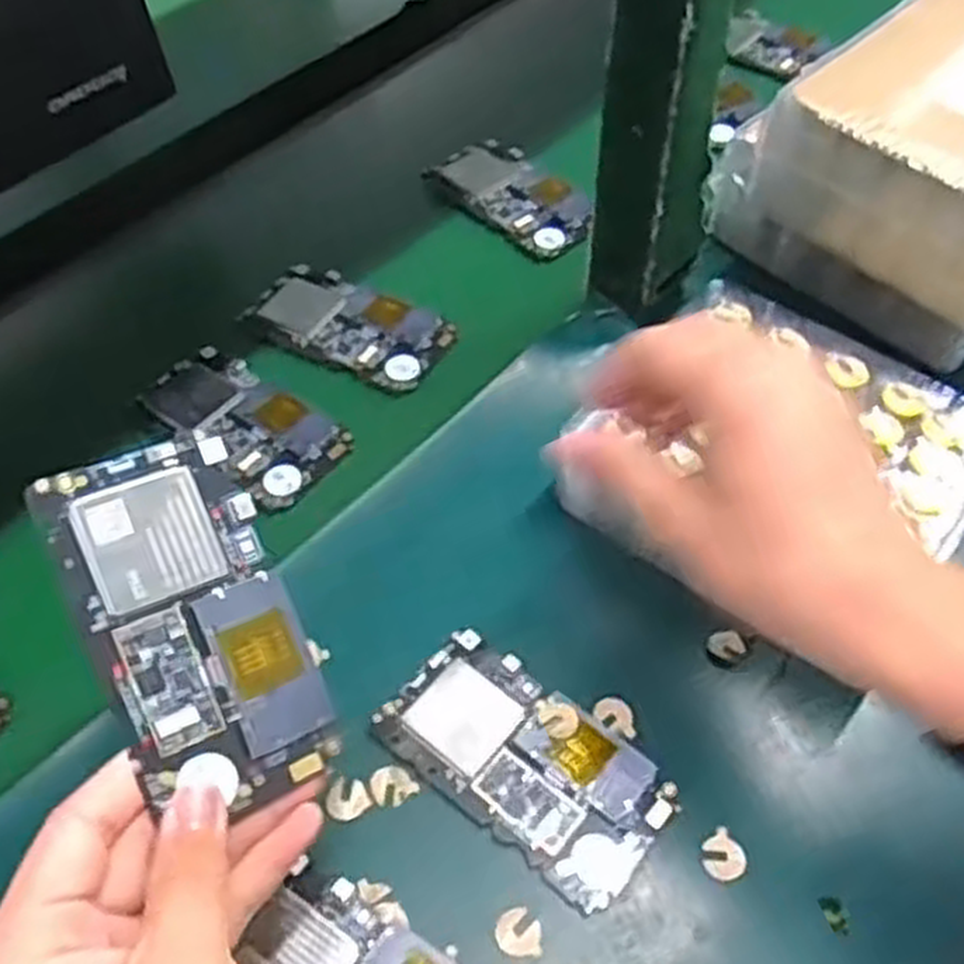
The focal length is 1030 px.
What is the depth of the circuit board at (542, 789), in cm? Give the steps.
Edge pixels: (417, 671), (643, 861)
Physical size ≈ 12.8 cm
Size in the image = sqrt((643 - 417)^2 + (861 - 671)^2) = 295 px
Depth = focal length * physical size / size in the image = 1030 * 12.8 / 295 = 44.7 cm
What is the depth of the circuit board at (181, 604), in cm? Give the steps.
Edge pixels: (119, 454), (261, 806)
Physical size ≈ 12.8 cm
Size in the image = sqrt((261 - 119)^2 + (806 - 454)^2) = 380 px
Depth = focal length * physical size / size in the image = 1030 * 12.8 / 380 = 34.7 cm
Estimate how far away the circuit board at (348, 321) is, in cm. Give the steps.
Edge pixels: (266, 291), (436, 364)
Physical size ≈ 11.2 cm
Size in the image = sqrt((436 - 266)^2 + (364 - 291)^2) = 185 px
Depth = focal length * physical size / size in the image = 1030 * 11.2 / 185 = 62.4 cm
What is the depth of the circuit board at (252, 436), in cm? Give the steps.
Edge pixels: (179, 362), (318, 481)
Physical size ≈ 10.3 cm
Size in the image = sqrt((318 - 179)^2 + (481 - 362)^2) = 183 px
Depth = focal length * physical size / size in the image = 1030 * 10.3 / 183 = 58.0 cm
